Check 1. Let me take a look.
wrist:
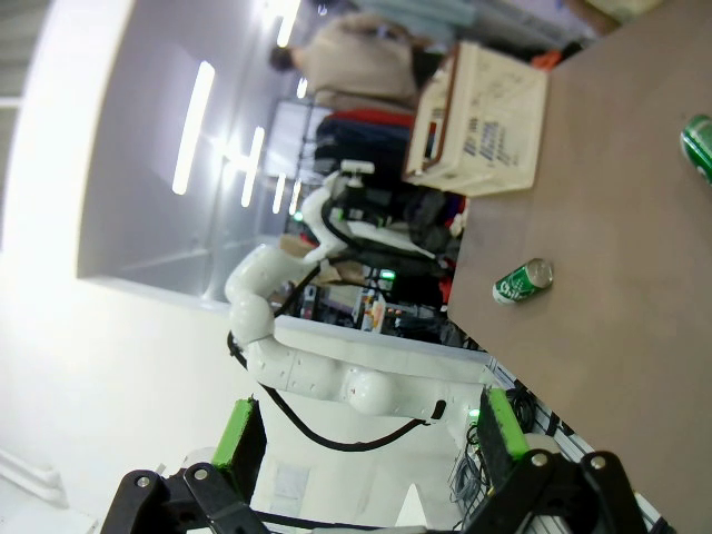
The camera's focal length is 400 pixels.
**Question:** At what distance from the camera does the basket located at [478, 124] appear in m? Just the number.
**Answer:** 0.68

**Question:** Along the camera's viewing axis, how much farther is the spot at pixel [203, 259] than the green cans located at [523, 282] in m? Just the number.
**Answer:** 2.43

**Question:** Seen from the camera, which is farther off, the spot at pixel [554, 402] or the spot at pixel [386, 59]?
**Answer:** spot at pixel [386, 59]

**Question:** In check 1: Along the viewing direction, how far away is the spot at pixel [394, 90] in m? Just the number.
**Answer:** 2.01

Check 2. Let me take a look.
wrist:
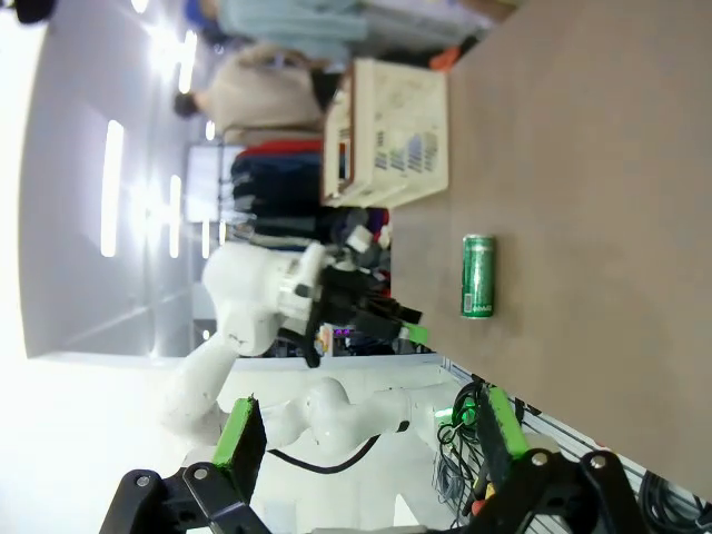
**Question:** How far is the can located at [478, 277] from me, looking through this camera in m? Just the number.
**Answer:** 0.61

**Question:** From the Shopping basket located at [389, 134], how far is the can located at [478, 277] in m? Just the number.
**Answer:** 0.32

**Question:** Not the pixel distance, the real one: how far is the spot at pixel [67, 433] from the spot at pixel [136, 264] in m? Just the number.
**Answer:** 1.62

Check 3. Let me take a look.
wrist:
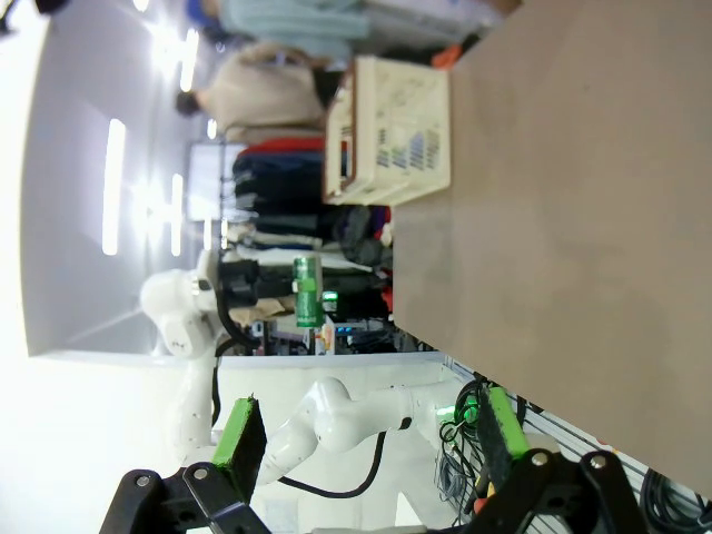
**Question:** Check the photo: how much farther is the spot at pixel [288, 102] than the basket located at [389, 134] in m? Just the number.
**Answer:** 1.31

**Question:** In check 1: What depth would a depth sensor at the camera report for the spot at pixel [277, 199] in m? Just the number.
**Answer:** 4.05

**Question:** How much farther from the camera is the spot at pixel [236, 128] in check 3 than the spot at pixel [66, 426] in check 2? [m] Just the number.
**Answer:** 0.61

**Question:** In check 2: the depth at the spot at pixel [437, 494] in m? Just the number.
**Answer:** 1.01

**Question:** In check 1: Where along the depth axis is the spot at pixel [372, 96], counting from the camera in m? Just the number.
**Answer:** 2.00

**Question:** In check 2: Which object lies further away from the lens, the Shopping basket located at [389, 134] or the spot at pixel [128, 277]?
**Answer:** spot at pixel [128, 277]

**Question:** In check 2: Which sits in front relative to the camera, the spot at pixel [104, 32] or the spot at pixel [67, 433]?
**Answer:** spot at pixel [67, 433]

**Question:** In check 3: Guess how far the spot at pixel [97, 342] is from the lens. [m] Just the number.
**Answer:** 2.05

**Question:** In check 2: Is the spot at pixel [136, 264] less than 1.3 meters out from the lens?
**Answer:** No.

